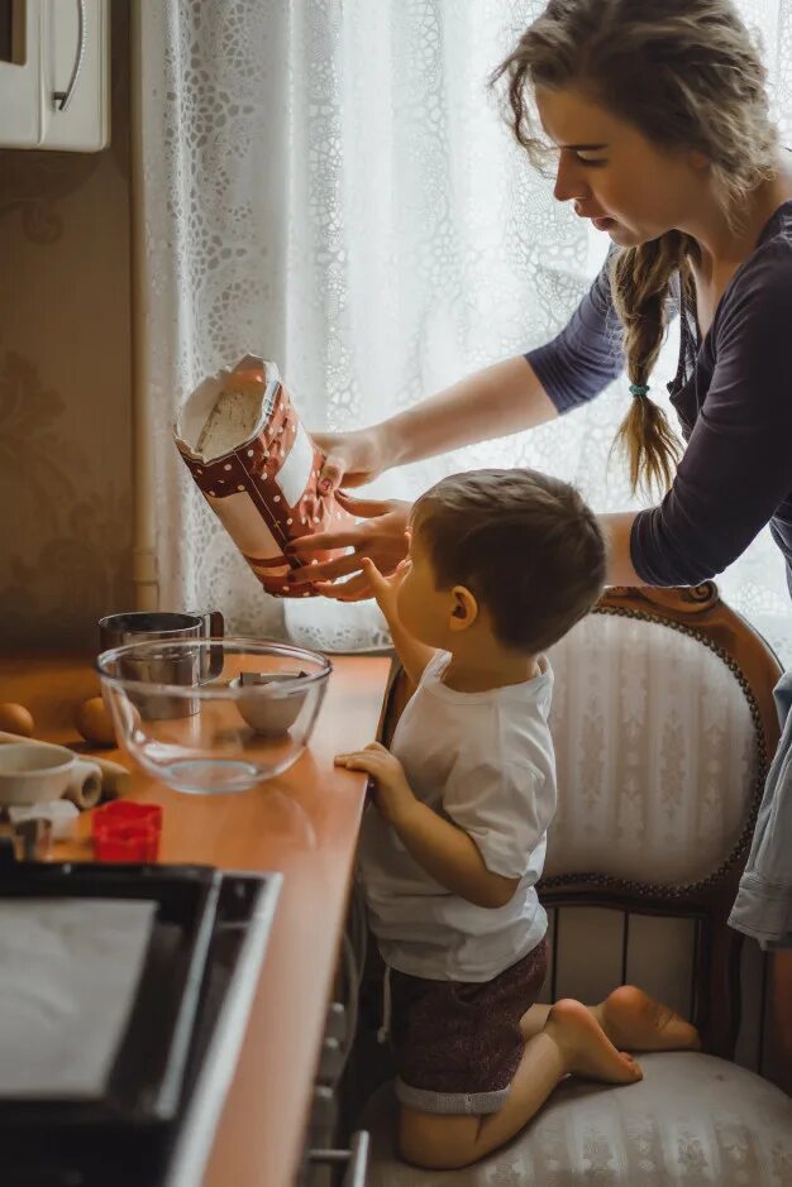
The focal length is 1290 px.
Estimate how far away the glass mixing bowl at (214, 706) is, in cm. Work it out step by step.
Opposite edges: (97, 671), (332, 671)
True span parallel to the image plane ≈ 20.2 cm
Span in the image = 332 - 97 = 235 px
Depth = focal length · true span / span in the image = 1290 · 20.2 / 235 = 110.9 cm
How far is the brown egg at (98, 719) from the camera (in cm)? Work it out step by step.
Opposite edges: (99, 696), (100, 748)
True span parallel to the image plane ≈ 5.3 cm
Span in the image = √((100 - 99)² + (748 - 696)²) = 52 px
Depth = focal length · true span / span in the image = 1290 · 5.3 / 52 = 131.5 cm
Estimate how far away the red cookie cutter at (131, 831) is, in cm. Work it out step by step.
Opposite edges: (90, 831), (162, 831)
True span parallel to the image plane ≈ 5.3 cm
Span in the image = 162 - 90 = 72 px
Depth = focal length · true span / span in the image = 1290 · 5.3 / 72 = 95.0 cm
